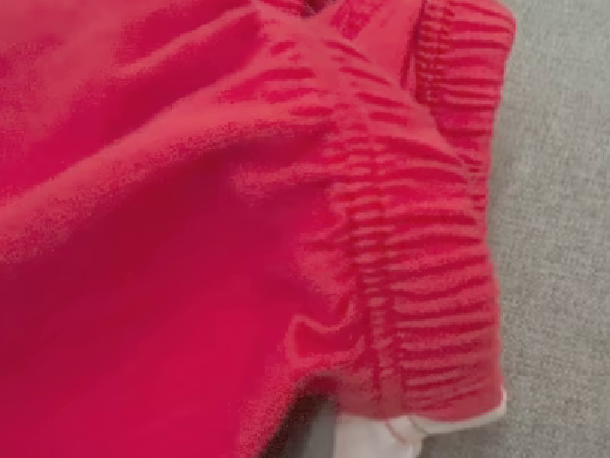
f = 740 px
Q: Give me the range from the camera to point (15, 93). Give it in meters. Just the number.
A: 0.097
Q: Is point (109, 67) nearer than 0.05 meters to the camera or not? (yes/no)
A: no
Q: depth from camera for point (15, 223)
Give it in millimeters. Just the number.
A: 91
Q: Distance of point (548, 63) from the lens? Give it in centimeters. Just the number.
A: 18.5
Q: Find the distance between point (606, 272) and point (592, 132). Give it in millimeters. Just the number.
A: 42
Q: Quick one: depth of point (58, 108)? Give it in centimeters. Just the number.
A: 9.5
